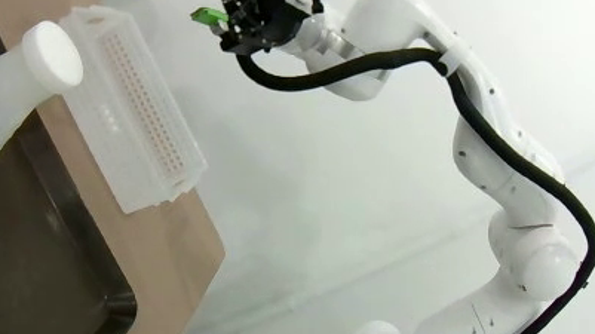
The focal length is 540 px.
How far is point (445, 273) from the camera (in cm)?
162.5
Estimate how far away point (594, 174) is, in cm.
134.9
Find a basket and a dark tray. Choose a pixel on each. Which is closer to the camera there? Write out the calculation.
Basket: at (125, 110), depth ≈ 67.0 cm
Dark tray: at (6, 275), depth ≈ 46.3 cm
Comparison: 46.3 < 67.0
Closer: dark tray
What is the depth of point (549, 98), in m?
1.313
